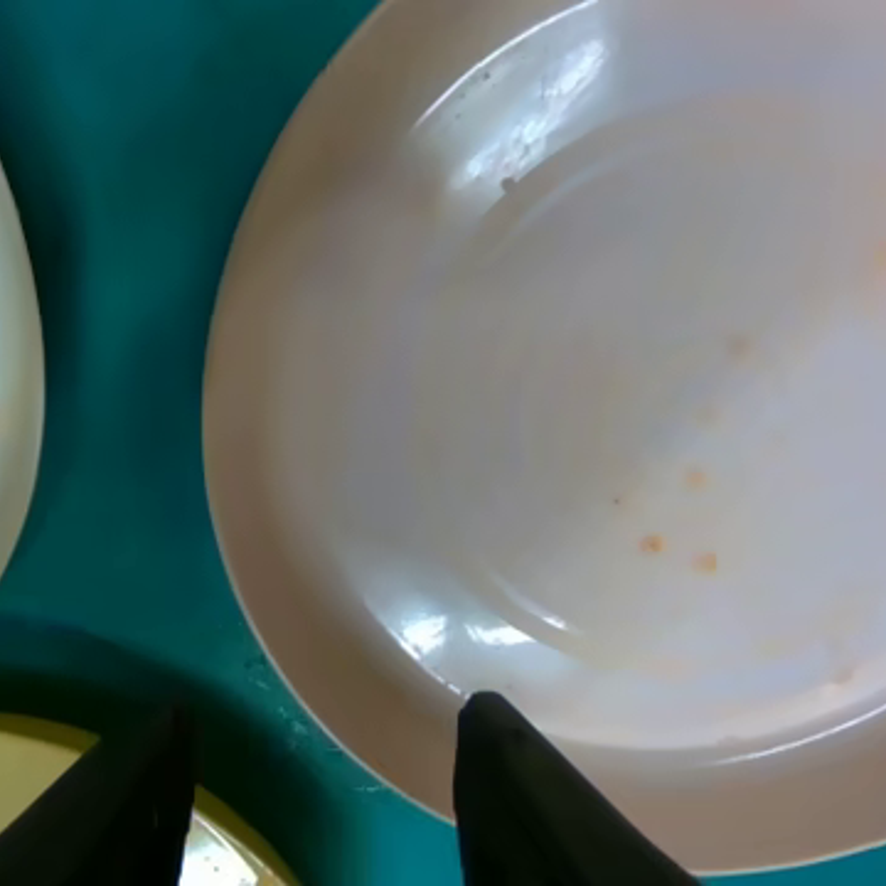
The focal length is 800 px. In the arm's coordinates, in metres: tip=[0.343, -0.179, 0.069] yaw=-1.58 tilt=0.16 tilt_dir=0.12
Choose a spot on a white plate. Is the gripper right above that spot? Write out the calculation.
White plate: at (621, 483)
Going straight down, the gripper lands at: (329, 521)
Offset right in the image: about 0.057 m
Offset up in the image: about 0.008 m
Image right, in the arm's axes = (cos(yaw), sin(yaw)) = (cos(-1.58), sin(-1.58)) = (-0.009, -1.000)
Image up, in the arm's axes = (-sin(yaw), cos(yaw)) = (1.000, -0.009)
Move = offset right * image right + offset up * image up = 0.057 * (-0.009, -1.000) + 0.008 * (1.000, -0.009) = (0.007, -0.057) m
New position = tip + move = (0.343, -0.179) + (0.007, -0.057) = (0.350, -0.236) m
Length of the move = sqrt(0.007^2 + (-0.057)^2) = 0.057 m
Lined up (within 0.02 m)? 0.057 >= 0.02, so no
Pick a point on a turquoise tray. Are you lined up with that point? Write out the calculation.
Turquoise tray: at (139, 94)
Going straight down, the gripper lands at: (329, 521)
Offset right in the image: about -0.034 m
Offset up in the image: about 0.078 m
Image right, in the arm's axes = (cos(yaw), sin(yaw)) = (cos(-1.58), sin(-1.58)) = (-0.009, -1.000)
Image up, in the arm's axes = (-sin(yaw), cos(yaw)) = (1.000, -0.009)
Move = offset right * image right + offset up * image up = -0.034 * (-0.009, -1.000) + 0.078 * (1.000, -0.009) = (0.078, 0.033) m
New position = tip + move = (0.343, -0.179) + (0.078, 0.033) = (0.421, -0.146) m
Length of the move = sqrt(0.078^2 + 0.033^2) = 0.085 m
Lined up (within 0.02 m)? 0.085 >= 0.02, so no
